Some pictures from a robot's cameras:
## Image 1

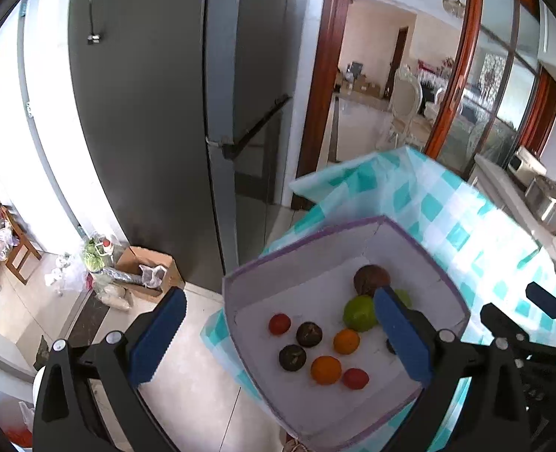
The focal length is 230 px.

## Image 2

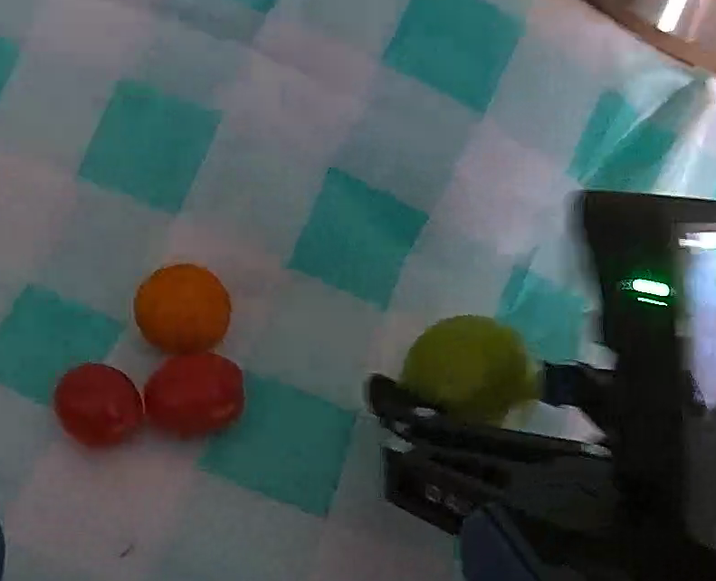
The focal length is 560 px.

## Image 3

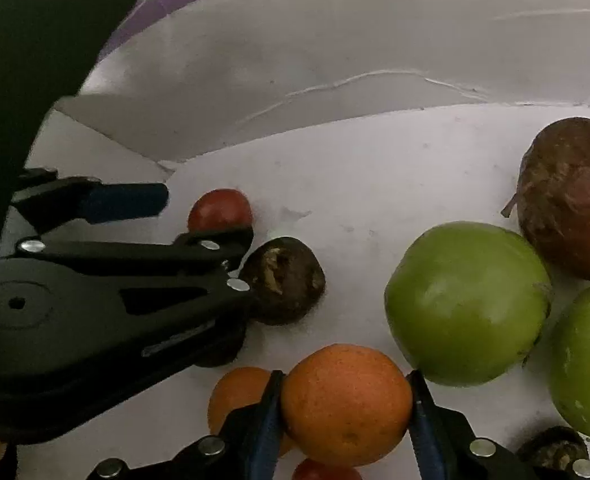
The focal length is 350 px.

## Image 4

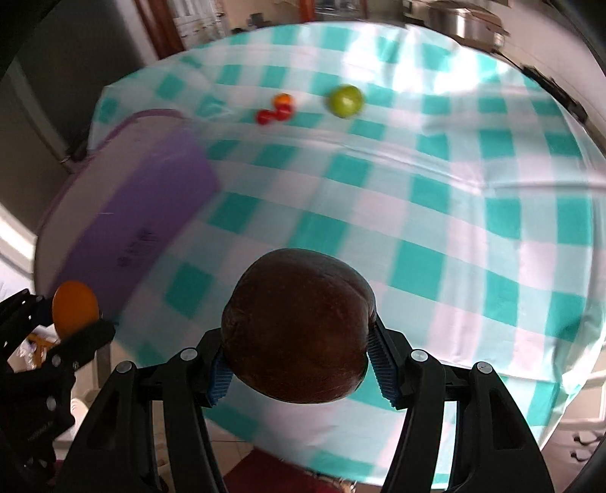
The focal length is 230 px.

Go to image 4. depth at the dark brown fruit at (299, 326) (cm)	7.5
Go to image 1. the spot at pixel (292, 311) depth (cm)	35.4
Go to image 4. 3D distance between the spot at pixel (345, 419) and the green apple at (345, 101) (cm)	41.9
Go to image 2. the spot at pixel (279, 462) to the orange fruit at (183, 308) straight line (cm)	7.1
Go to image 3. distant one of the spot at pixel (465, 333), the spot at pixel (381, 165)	spot at pixel (381, 165)
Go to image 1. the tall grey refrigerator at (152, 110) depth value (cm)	43.0
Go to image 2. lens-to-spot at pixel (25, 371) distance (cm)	19.5
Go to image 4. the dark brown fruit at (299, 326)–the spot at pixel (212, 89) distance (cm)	52.7
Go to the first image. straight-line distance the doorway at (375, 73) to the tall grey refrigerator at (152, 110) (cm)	531.8
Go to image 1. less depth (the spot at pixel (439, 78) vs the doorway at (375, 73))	spot at pixel (439, 78)
